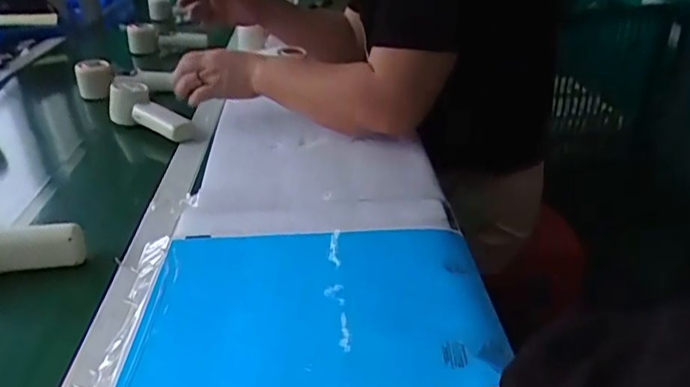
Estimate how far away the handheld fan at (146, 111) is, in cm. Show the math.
Edges: (109, 100), (195, 126)
Physical size ~ 12.7 cm
Size in the image = sqrt((195 - 109)**2 + (126 - 100)**2) = 90 px
Focal length ~ 550 px
Depth = focal length * physical size / size in the image = 550 * 12.7 / 90 = 77.6 cm
